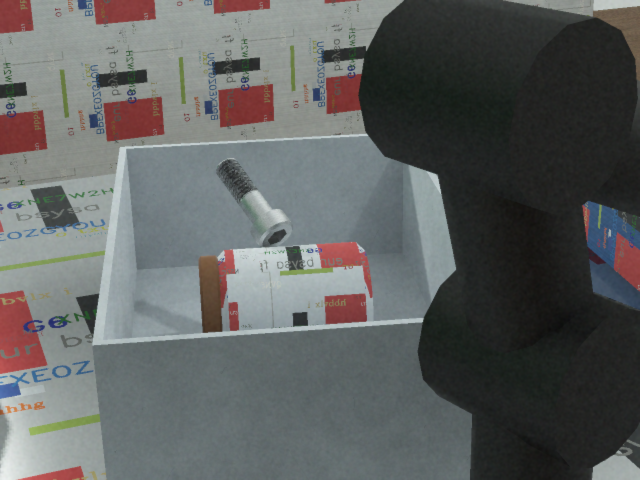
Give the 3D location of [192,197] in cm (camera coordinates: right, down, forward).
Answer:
(-11.5, -3.8, 104.7)

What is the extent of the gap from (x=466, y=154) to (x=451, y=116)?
0.053 ft

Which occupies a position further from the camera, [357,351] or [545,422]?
[357,351]

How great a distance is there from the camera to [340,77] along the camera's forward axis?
5.246 ft

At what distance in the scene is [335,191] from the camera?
3.481 ft

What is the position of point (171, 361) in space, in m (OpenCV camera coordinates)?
(-0.088, 0.072, 0.689)

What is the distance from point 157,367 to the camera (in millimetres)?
689

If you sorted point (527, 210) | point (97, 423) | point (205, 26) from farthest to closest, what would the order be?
point (205, 26) → point (97, 423) → point (527, 210)

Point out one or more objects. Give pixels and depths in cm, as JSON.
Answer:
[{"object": "jar", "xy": [285, 287], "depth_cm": 85.4}]

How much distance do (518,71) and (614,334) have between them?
14.8 centimetres

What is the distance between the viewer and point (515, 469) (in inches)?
21.72

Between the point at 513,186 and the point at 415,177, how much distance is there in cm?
55.8

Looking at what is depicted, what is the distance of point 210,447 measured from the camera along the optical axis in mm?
714

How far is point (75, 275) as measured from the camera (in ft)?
3.496

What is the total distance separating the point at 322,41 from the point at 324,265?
0.762m

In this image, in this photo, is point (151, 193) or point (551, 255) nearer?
point (551, 255)

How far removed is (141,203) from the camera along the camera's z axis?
1.044m

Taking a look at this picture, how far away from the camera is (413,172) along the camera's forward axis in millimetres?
1011
